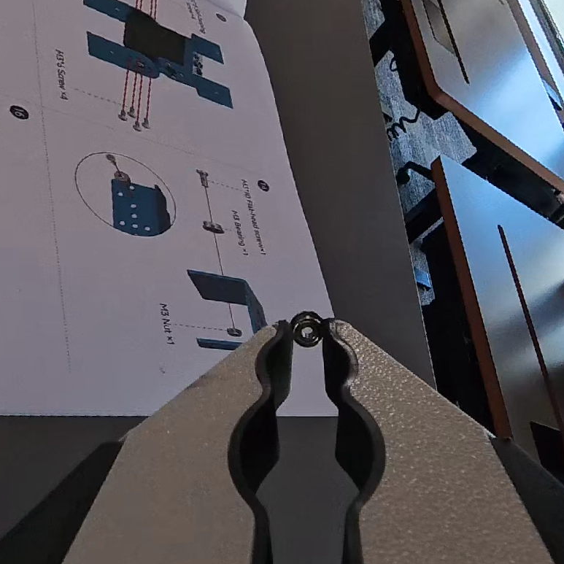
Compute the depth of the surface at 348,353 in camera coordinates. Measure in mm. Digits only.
116
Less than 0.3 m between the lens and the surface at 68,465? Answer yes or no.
yes
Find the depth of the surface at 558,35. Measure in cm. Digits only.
460.0
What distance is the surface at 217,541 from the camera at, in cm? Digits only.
7.3
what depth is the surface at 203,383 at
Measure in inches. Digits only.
4.3
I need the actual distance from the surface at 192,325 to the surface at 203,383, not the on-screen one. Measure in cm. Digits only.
7.6
